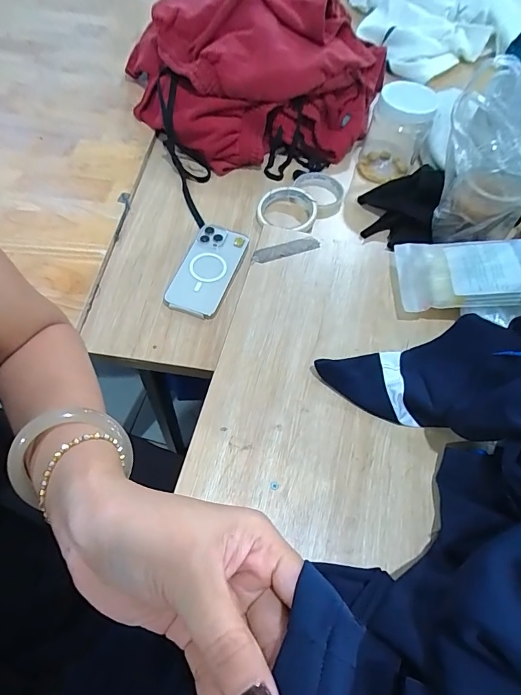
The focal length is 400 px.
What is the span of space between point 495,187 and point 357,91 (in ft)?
1.09

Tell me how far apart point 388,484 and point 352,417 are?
0.266ft

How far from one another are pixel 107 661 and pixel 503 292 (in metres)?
0.57

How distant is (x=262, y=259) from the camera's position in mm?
585

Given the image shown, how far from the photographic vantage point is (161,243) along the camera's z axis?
645mm

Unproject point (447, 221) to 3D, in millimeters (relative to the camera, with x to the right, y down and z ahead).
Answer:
(279, -183, 642)

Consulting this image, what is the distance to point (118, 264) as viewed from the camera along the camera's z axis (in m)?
0.62

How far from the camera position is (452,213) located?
0.62 m

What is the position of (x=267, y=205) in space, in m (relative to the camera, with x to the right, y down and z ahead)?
(0.011, -0.234, 0.709)

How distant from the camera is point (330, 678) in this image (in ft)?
0.44

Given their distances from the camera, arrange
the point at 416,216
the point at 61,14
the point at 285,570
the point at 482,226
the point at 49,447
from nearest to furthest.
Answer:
1. the point at 285,570
2. the point at 49,447
3. the point at 482,226
4. the point at 416,216
5. the point at 61,14

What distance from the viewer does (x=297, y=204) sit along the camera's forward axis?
708 millimetres

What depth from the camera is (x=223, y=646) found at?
0.14 metres

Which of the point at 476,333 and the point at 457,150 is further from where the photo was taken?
the point at 457,150

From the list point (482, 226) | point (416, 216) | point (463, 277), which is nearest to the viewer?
point (463, 277)

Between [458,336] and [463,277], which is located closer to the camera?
[458,336]

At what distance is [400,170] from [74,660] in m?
0.85

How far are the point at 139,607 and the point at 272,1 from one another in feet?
2.83

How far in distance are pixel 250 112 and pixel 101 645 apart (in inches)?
30.19

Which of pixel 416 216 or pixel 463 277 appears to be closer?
pixel 463 277

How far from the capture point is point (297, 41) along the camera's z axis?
0.70m

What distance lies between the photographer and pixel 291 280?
1.850 ft

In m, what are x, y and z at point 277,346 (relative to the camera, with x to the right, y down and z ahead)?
(0.020, 0.001, 0.509)
